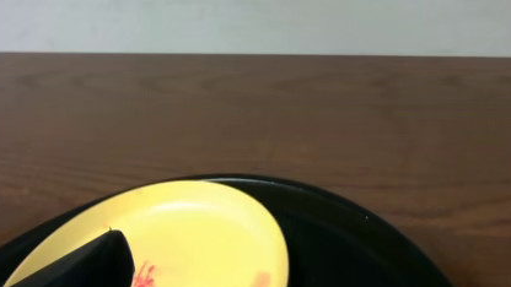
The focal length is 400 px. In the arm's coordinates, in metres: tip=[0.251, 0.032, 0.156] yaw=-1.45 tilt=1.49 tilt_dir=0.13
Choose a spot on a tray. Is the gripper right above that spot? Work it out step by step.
Tray: pixel (343, 260)
Where the gripper would land: below the picture
Gap right in the picture ≈ 0.012 m
Gap up in the picture ≈ 0.134 m
Picture right, in the arm's axes = (cos(yaw), sin(yaw)) = (cos(-1.45), sin(-1.45)) = (0.121, -0.993)
Picture up, in the arm's axes = (-sin(yaw), cos(yaw)) = (0.993, 0.121)
Move = gap right * picture right + gap up * picture up = 0.012 * (0.121, -0.993) + 0.134 * (0.993, 0.121) = (0.135, 0.004) m
New position = tip + move = (0.251, 0.032) + (0.135, 0.004) = (0.386, 0.036) m
Length of the move = sqrt(0.135^2 + 0.004^2) = 0.135 m
Lined up (within 0.02 m)? 0.135 >= 0.02, so no
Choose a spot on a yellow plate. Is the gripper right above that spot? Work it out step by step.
Yellow plate: pixel (191, 248)
Where the gripper would land: below the picture
Gap right in the picture ≈ -0.102 m
Gap up in the picture ≈ 0.143 m
Picture right, in the arm's axes = (cos(yaw), sin(yaw)) = (cos(-1.45), sin(-1.45)) = (0.121, -0.993)
Picture up, in the arm's axes = (-sin(yaw), cos(yaw)) = (0.993, 0.121)
Move = gap right * picture right + gap up * picture up = -0.102 * (0.121, -0.993) + 0.143 * (0.993, 0.121) = (0.130, 0.119) m
New position = tip + move = (0.251, 0.032) + (0.130, 0.119) = (0.381, 0.151) m
Length of the move = sqrt(0.130^2 + 0.119^2) = 0.176 m
Lined up (within 0.02 m)? 0.176 >= 0.02, so no
